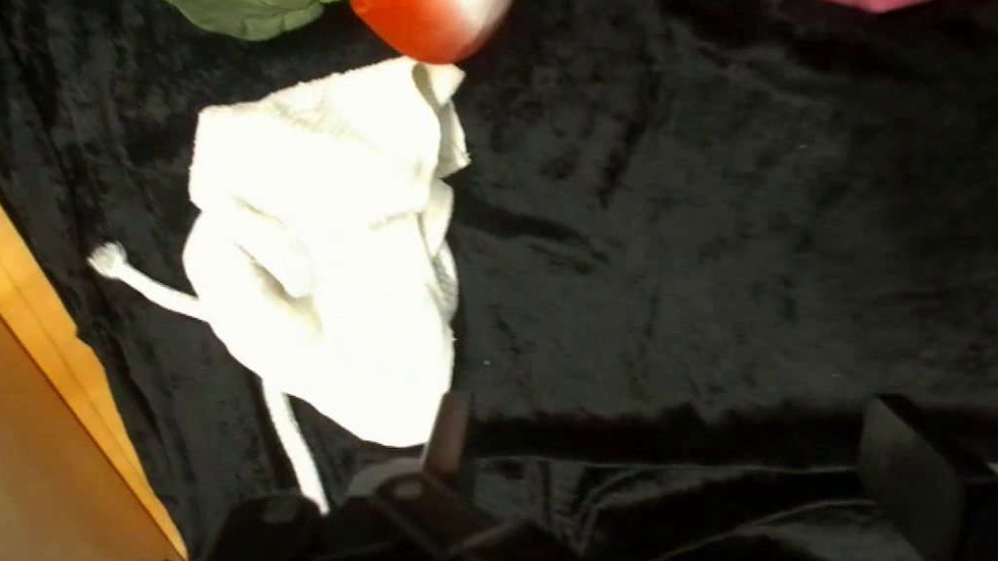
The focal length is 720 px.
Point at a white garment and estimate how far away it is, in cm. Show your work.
Position in the image: (325, 246)
Endpoints: (217, 106), (455, 360)
Apparent span = sqrt((455 - 217)^2 + (360 - 106)^2) = 348 px
True span: about 18.8 cm
Depth = focal length * true span / apparent span = 720 * 18.8 / 348 = 38.9 cm
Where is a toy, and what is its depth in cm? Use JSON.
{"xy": [429, 5], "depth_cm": 31.2}
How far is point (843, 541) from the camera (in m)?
0.39
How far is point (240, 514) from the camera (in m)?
0.11
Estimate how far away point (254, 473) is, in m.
0.52
